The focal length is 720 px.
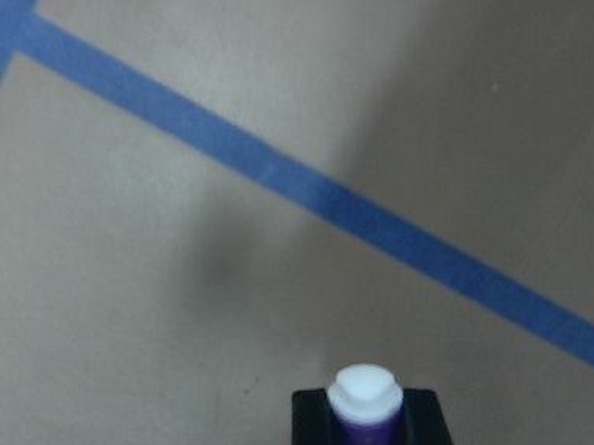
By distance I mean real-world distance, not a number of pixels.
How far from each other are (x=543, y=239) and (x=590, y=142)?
0.027 meters

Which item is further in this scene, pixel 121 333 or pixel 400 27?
pixel 121 333

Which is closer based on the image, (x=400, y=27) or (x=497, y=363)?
(x=400, y=27)

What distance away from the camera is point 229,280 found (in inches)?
7.63

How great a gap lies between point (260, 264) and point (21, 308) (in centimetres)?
6.6

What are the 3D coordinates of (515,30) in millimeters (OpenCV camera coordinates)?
(54, -47, 175)

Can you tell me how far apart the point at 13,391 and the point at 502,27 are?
0.534 ft

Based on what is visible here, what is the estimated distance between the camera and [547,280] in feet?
0.622

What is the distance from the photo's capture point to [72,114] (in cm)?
18.4

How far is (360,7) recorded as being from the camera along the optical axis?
175 mm

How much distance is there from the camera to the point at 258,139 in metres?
0.184

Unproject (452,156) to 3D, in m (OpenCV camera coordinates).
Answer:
(0.040, -0.017, 0.183)

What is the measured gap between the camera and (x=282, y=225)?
0.189 metres

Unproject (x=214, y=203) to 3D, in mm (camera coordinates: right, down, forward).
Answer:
(-21, -5, 189)

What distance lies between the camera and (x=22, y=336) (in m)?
0.200

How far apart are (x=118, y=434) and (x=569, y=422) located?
0.409 ft

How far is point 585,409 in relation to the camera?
19.9 cm

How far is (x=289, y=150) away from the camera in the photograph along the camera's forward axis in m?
0.184

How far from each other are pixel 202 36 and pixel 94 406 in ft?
0.348

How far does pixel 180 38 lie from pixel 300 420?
0.315 feet
